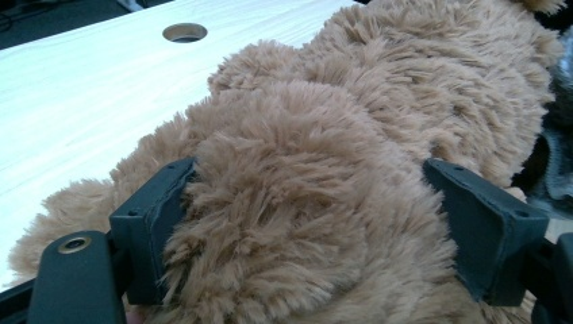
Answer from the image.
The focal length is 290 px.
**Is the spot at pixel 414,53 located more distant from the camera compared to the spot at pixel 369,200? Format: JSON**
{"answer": true}

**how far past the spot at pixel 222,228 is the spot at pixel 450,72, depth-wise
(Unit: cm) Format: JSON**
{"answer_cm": 4.4}

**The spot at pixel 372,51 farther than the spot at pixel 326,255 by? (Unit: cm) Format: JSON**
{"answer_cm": 5.1}

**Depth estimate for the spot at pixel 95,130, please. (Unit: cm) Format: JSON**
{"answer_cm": 22.5}

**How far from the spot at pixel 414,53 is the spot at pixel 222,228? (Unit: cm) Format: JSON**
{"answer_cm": 10.6}

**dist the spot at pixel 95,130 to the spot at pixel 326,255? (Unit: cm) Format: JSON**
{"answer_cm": 22.6}

